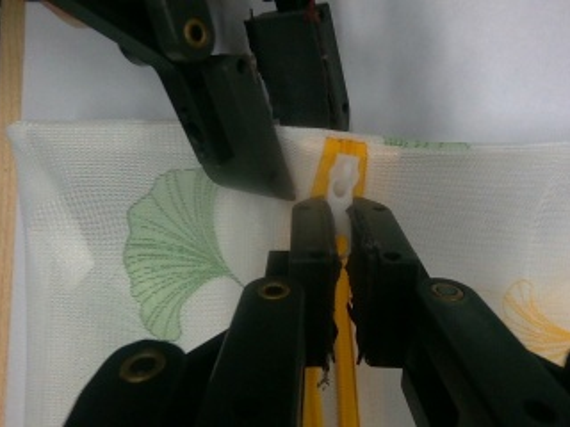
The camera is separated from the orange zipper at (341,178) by 99 mm.
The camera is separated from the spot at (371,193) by 124 mm.
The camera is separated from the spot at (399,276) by 71 mm.
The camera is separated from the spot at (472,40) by 147 mm.
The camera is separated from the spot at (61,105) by 132 mm.
